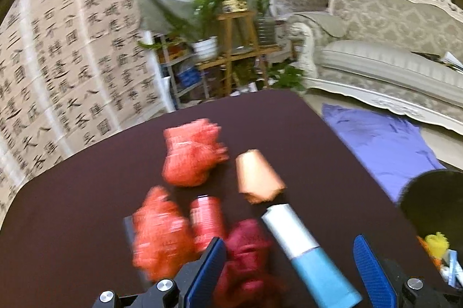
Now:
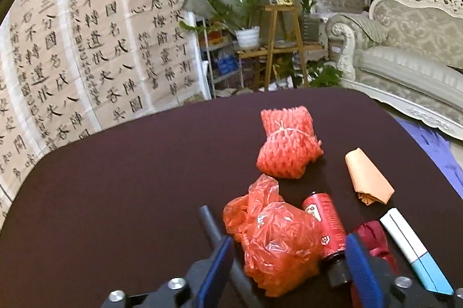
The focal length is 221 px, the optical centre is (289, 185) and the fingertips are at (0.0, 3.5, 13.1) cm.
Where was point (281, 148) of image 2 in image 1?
[178, 160]
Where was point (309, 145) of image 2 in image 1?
[202, 154]
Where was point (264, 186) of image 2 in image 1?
[153, 196]
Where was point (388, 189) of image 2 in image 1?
[274, 187]
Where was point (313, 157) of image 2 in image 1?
[209, 164]
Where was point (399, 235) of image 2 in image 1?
[282, 231]
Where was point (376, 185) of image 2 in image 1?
[261, 184]
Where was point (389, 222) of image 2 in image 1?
[271, 219]
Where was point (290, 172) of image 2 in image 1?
[187, 181]
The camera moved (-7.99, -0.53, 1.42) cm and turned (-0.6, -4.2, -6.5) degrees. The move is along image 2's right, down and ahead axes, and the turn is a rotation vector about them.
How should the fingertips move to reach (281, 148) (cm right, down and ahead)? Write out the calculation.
In image 1: (178, 160)
Lens distortion: too large to triangulate
Depth ≈ 17.7 cm
Right of the camera = (x - centre x) * depth / focal length = (281 - 289) * 17.7 / 221 = -0.6 cm
Down from the camera = (y - centre y) * depth / focal length = (148 - 185) * 17.7 / 221 = -3.0 cm
From the fingertips = (right, down, depth) - fingertips = (-0.6, -3.0, 17.7) - (0.0, 3.5, 13.1) = (-0.6, -6.5, 4.6) cm
If I closed now, would that point be between the fingertips? no
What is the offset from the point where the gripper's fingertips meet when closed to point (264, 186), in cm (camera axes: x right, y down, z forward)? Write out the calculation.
In image 1: (153, 196)
Lens distortion: too large to triangulate
Depth ≈ 14.5 cm
Right of the camera = (x - centre x) * depth / focal length = (264 - 289) * 14.5 / 221 = -1.6 cm
Down from the camera = (y - centre y) * depth / focal length = (186 - 185) * 14.5 / 221 = 0.1 cm
From the fingertips = (right, down, depth) - fingertips = (-1.6, 0.1, 14.5) - (0.0, 3.5, 13.1) = (-1.6, -3.4, 1.4) cm
If I closed now, would that point be between the fingertips? no
